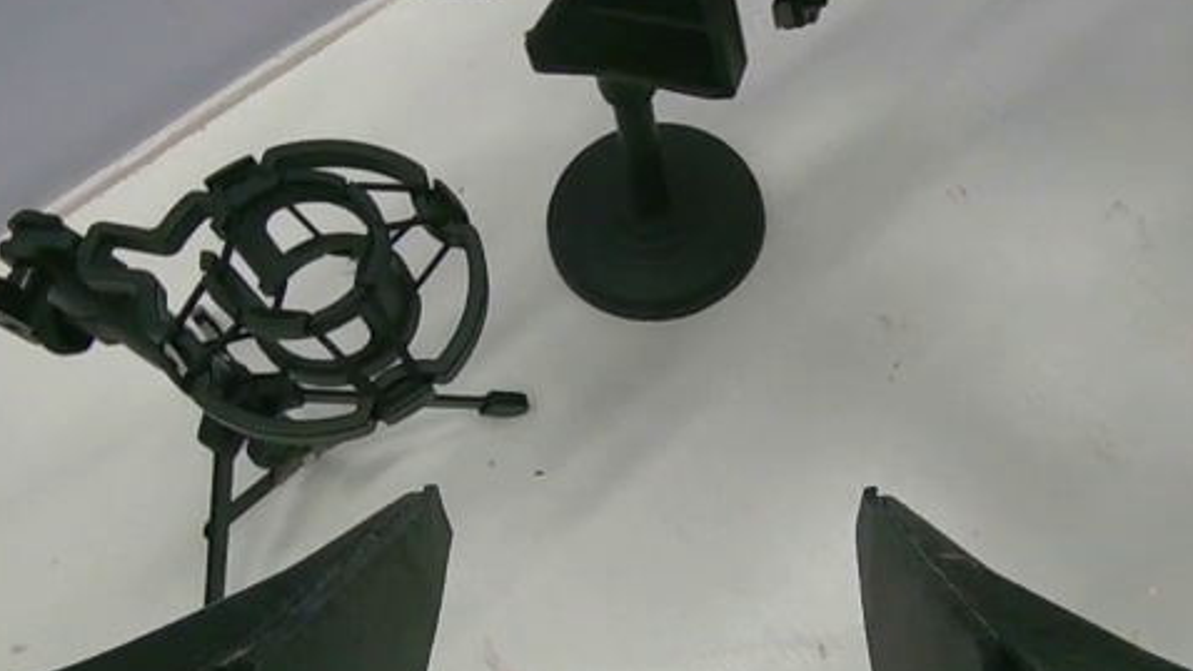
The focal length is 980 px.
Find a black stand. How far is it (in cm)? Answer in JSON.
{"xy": [655, 215], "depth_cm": 48.4}
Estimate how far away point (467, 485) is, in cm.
45.5
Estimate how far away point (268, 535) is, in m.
0.452
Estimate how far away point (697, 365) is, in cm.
47.0
